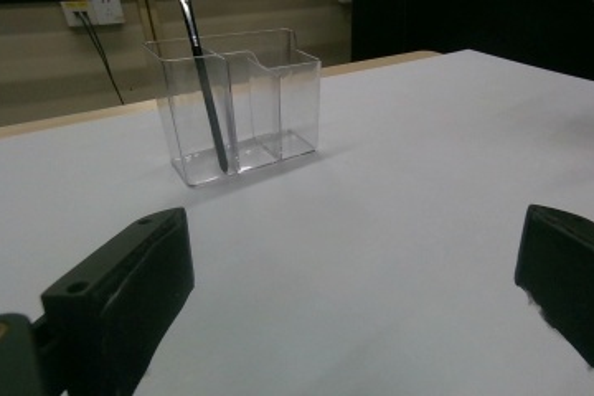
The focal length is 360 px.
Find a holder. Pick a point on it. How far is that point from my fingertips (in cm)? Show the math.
Where the fingertips would meet: pixel (349, 221), depth: about 11.4 cm
Holder: pixel (249, 106), depth: about 27.9 cm
Ahead = object depth - fingertip depth = 27.9 - 11.4 = 16.5 cm
Right of the fingertips: about -6.4 cm
Down from the fingertips: about -7.9 cm
Total distance = sqrt(ahead^2 + right^2 + down^2) = sqrt(16.5^2 + (-6.4)^2 + (-7.9)^2) = 19.4 cm
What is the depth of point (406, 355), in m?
0.179
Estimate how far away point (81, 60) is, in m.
1.244
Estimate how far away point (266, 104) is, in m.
0.287
